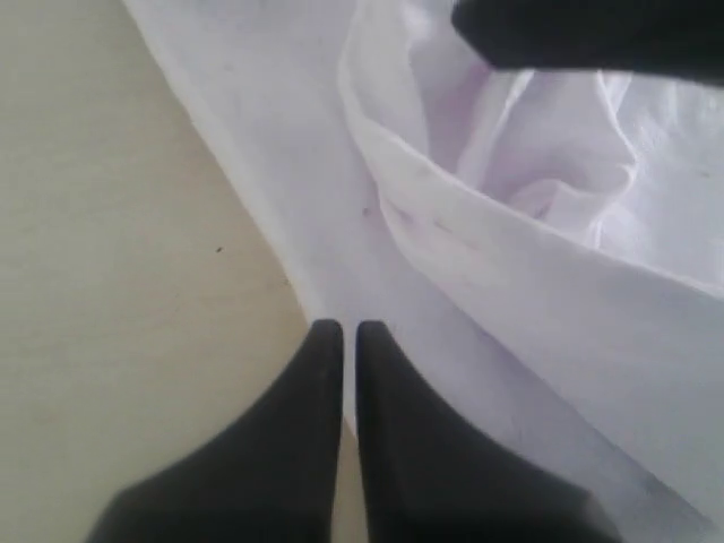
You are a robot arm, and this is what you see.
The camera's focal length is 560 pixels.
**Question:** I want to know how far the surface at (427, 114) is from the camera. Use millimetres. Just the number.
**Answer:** 203

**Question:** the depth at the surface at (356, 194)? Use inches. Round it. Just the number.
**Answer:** 8

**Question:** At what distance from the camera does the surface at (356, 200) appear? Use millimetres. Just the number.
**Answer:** 201

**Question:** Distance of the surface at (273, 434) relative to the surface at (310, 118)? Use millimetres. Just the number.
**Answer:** 145

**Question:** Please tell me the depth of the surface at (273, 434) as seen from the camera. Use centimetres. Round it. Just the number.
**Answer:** 7

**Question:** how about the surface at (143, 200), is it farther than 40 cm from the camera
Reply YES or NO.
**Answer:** NO

